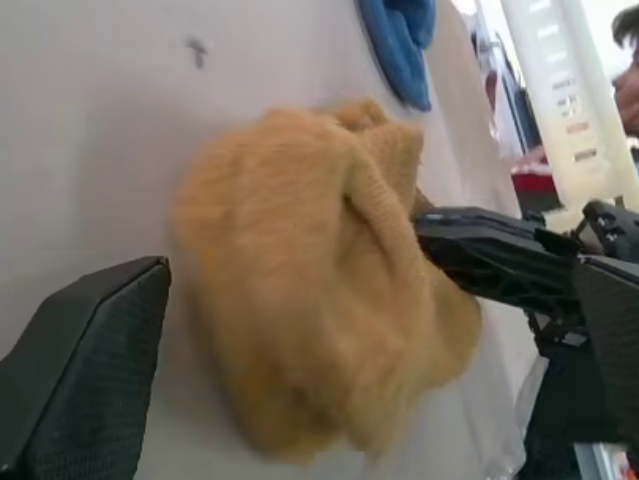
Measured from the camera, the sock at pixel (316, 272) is 4.2in away.
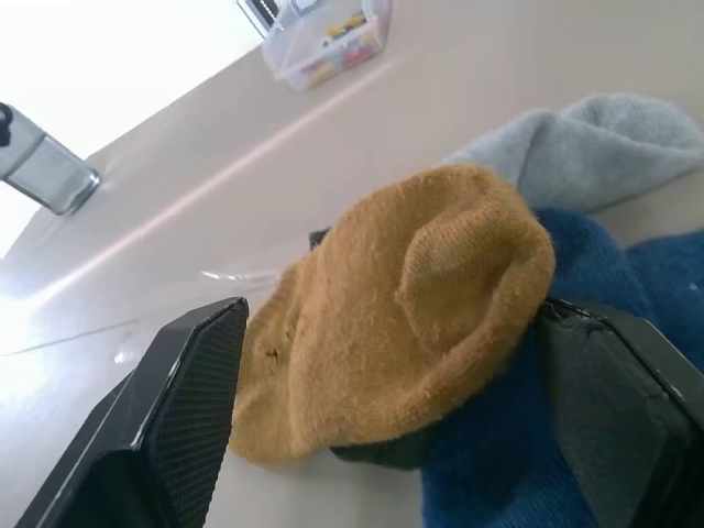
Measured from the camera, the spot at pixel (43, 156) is 21.7in away.
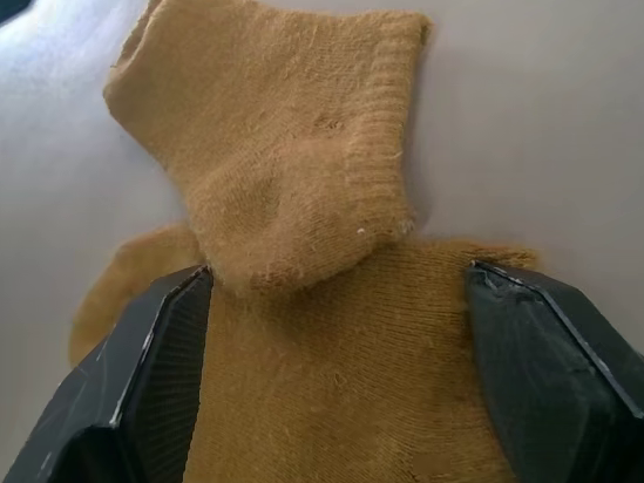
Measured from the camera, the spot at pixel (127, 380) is 2.4in away.
